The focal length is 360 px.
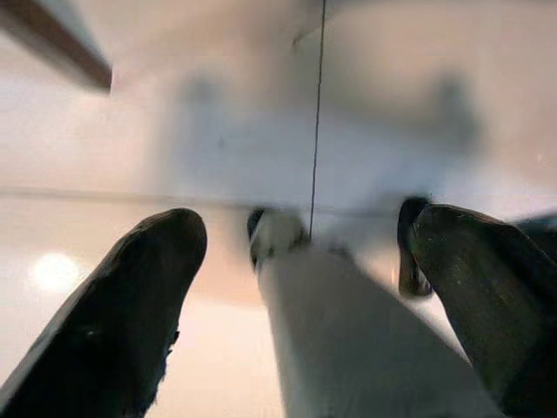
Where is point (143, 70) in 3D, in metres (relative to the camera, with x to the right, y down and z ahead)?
(-0.232, -0.230, 0.578)

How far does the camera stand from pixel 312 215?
622 millimetres

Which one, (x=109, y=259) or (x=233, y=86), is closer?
(x=109, y=259)

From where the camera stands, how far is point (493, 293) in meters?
0.070

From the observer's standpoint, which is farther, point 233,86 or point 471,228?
point 233,86

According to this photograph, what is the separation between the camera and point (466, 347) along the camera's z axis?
0.261ft

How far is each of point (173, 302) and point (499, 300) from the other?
7.0cm

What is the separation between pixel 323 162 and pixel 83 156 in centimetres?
40.7

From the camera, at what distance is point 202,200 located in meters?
0.598

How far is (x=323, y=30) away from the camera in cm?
61.2

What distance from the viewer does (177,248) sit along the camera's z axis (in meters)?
0.087

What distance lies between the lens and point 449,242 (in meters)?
0.086

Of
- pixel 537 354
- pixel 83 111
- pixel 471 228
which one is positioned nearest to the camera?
pixel 537 354

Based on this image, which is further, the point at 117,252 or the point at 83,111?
the point at 83,111

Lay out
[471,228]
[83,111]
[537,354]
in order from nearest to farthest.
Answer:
[537,354]
[471,228]
[83,111]

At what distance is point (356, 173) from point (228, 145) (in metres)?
0.234

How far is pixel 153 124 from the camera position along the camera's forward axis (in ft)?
1.909

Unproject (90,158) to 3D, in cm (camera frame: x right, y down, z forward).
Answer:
(-31.9, -8.2, 57.3)

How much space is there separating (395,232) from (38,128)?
63.9 cm

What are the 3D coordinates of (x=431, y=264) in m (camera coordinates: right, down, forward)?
(0.041, 0.015, 0.095)

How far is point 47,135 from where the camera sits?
1.856ft

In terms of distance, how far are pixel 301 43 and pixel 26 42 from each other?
0.403m

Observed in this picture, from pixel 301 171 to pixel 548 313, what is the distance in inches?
22.20
